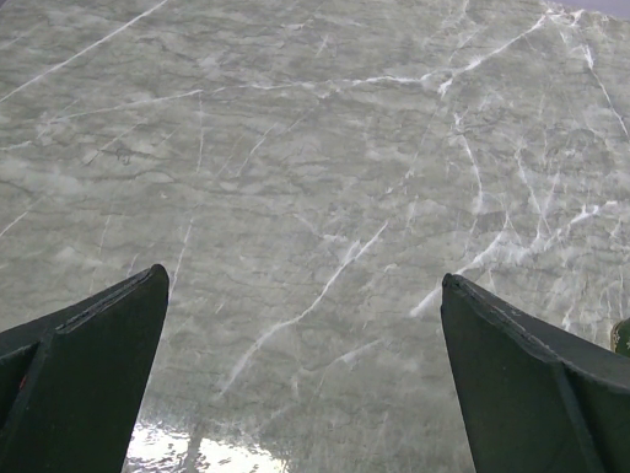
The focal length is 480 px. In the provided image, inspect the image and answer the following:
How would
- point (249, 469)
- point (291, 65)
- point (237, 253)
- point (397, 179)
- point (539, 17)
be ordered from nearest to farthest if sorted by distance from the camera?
point (249, 469) → point (237, 253) → point (397, 179) → point (291, 65) → point (539, 17)

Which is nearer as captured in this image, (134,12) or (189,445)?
(189,445)

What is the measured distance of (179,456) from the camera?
201 millimetres

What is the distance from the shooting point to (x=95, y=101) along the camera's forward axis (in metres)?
0.30

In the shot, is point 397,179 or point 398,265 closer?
point 398,265

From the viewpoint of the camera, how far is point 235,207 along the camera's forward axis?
27.0cm

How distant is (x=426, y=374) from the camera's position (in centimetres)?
23.2

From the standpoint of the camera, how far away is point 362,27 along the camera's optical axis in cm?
37.3

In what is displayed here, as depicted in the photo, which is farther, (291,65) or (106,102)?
(291,65)

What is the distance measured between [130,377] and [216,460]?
98mm

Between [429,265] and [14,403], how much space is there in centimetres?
21.8

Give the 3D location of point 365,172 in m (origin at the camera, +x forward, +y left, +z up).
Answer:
(0.295, -0.031, 0.039)

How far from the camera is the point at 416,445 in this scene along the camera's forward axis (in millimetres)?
214

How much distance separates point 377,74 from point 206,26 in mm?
131

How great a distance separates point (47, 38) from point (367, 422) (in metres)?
0.32

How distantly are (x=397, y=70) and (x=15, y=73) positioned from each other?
0.26 metres

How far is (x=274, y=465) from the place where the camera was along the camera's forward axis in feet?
0.67

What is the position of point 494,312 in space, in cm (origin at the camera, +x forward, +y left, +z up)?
(10.8, -4.1, -1.7)

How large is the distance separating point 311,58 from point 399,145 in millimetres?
98

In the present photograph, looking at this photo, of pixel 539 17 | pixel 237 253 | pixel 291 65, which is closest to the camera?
pixel 237 253

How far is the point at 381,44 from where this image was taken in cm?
36.5

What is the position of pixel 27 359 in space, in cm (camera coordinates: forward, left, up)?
(8.2, 4.9, -2.1)

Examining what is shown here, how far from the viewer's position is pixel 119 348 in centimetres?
11.6
